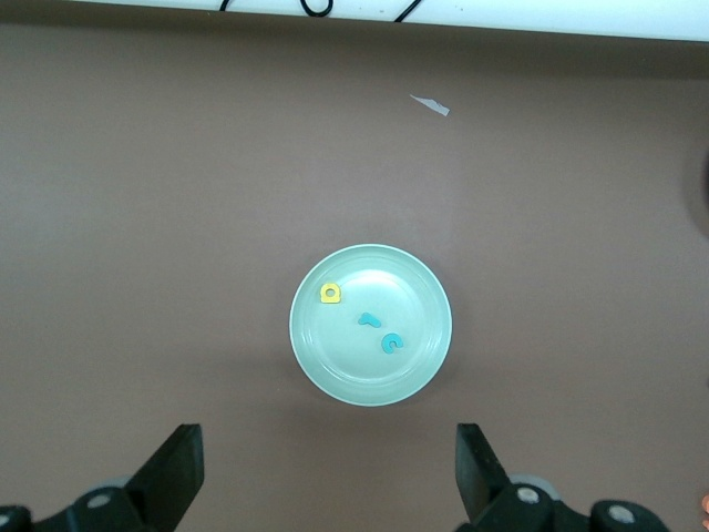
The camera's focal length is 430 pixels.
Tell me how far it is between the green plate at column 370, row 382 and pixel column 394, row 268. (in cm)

14.5

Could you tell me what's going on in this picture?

A round pale green plate holding one yellow and two blue small letter-like pieces sits on a plain brownish-grey surface, with two dark gripper fingers at the bottom edge.

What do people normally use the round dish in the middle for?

It is a plate, normally used for serving or holding food.

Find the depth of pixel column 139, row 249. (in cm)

55.7

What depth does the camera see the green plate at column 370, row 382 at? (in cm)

53.4

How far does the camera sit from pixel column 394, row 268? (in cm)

54.1

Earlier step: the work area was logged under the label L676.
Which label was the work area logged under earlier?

It was logged under the label L676.

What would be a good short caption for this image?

Small colourful pieces on a plate in front of a robot gripper.

